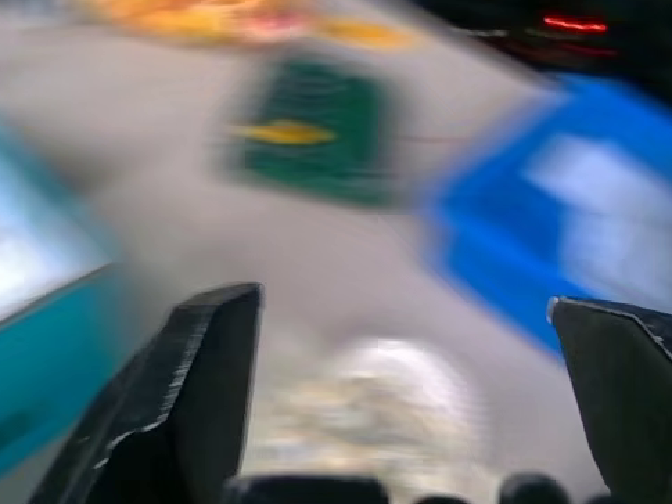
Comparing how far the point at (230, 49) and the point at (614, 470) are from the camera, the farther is the point at (230, 49).
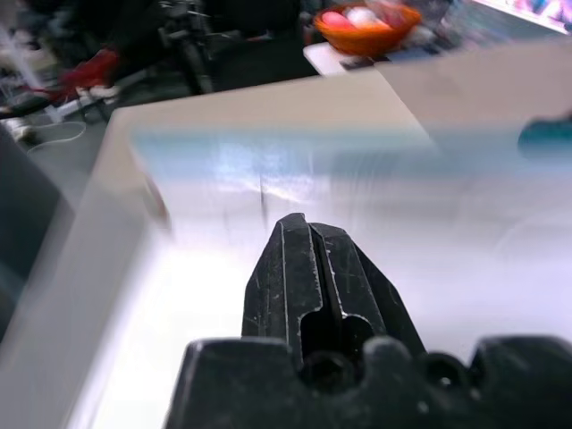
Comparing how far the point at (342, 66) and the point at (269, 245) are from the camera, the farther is the point at (342, 66).
